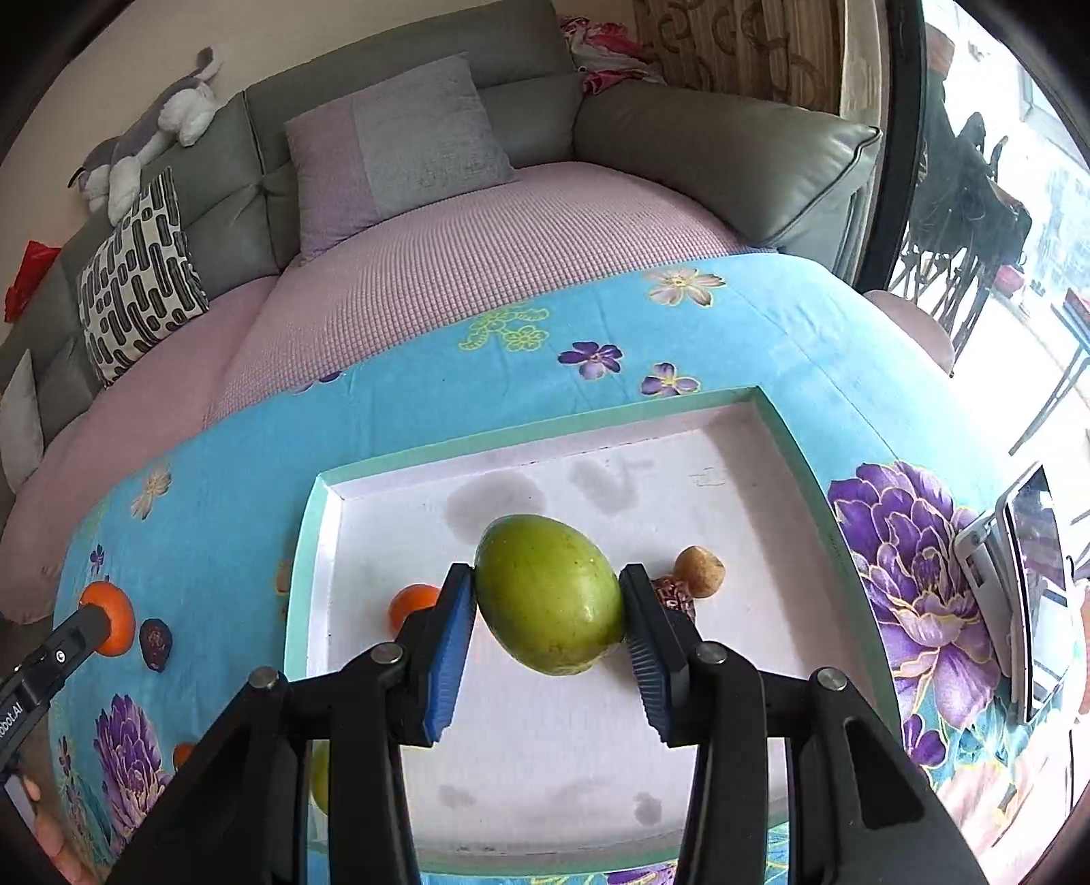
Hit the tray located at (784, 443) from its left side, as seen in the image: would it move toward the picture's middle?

no

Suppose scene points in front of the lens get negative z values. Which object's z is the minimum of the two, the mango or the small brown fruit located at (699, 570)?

the small brown fruit

